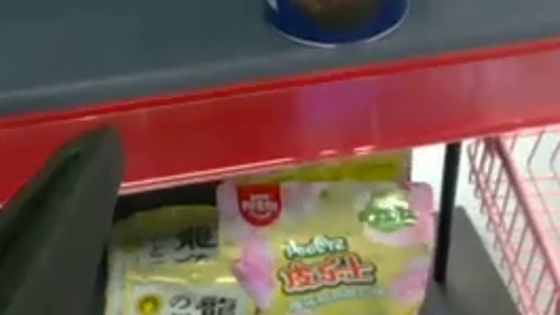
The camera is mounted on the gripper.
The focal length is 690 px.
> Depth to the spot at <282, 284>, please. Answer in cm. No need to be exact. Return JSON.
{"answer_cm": 57}
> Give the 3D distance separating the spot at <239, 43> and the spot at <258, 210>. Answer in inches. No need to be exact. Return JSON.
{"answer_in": 11}
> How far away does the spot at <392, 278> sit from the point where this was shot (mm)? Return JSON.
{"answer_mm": 558}
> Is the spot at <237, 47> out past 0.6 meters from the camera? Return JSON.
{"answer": false}
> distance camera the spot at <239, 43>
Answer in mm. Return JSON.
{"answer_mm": 305}
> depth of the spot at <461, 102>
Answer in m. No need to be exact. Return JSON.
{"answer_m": 0.31}
